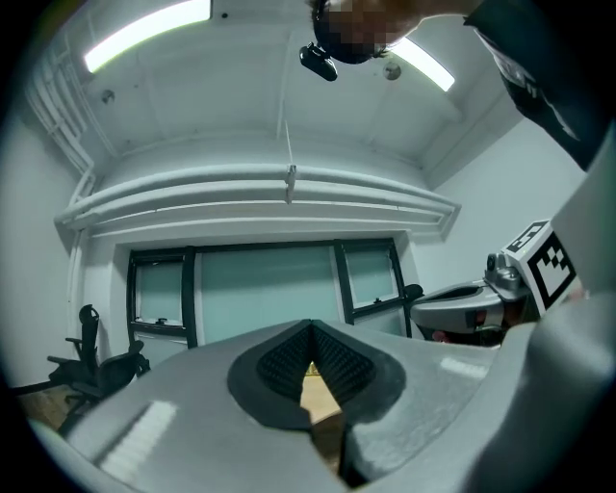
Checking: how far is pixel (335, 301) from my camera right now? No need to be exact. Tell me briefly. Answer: The depth is 1.6 metres.
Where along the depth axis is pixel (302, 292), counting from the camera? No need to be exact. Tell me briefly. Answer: The camera is 1.5 metres from pixel (302, 292).
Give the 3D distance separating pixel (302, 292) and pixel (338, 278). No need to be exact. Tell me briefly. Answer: Best guess: 0.4 metres.
